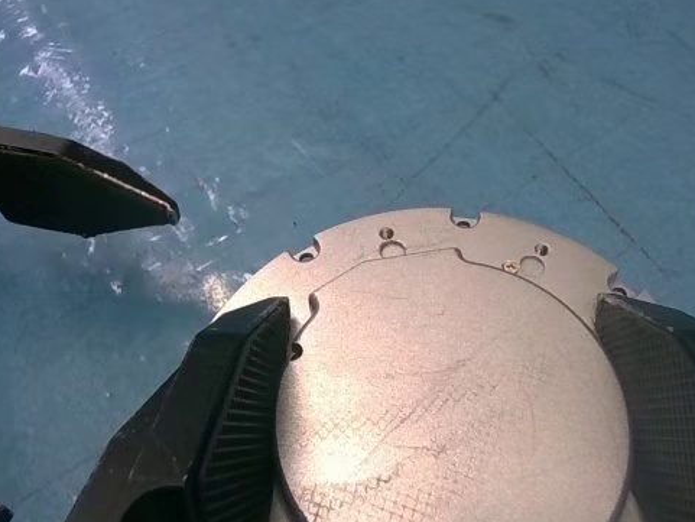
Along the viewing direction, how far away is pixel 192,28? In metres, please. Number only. 0.283
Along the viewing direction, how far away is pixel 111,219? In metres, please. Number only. 0.157
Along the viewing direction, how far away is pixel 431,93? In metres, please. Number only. 0.237
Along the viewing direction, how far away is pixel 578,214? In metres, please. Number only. 0.190
